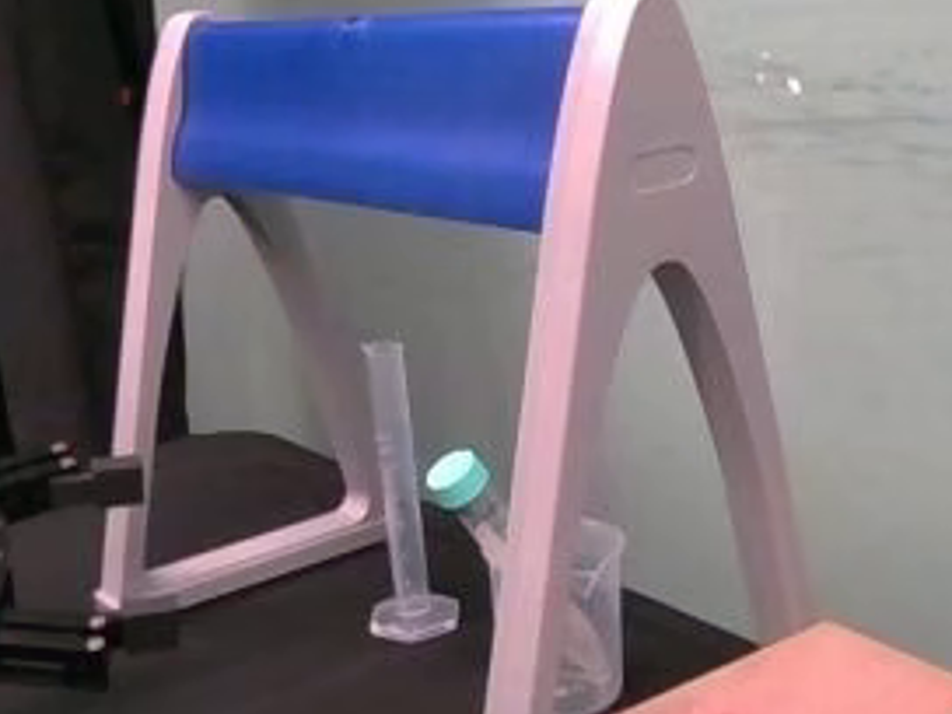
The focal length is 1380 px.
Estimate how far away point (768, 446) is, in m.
0.47
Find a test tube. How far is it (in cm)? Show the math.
Position in the image: (418, 614)
Endpoints: (408, 392), (415, 641)
Apparent span = √((415 - 408)² + (641 - 392)²) = 249 px
Actual span ≈ 11.4 cm
Depth = focal length · actual span / apparent span = 1380 · 11.4 / 249 = 63.2 cm
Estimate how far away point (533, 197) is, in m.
0.43
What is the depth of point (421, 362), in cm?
127.4
